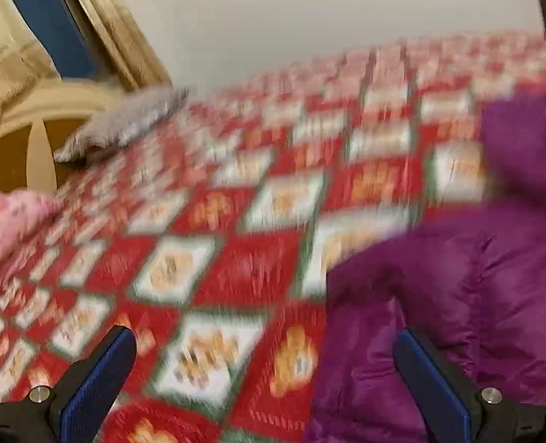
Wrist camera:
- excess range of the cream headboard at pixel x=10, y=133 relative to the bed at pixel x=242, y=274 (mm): 615
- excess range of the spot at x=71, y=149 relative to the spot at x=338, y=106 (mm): 591
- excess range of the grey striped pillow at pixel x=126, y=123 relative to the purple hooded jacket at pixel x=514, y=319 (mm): 939
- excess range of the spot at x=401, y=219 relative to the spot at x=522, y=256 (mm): 95
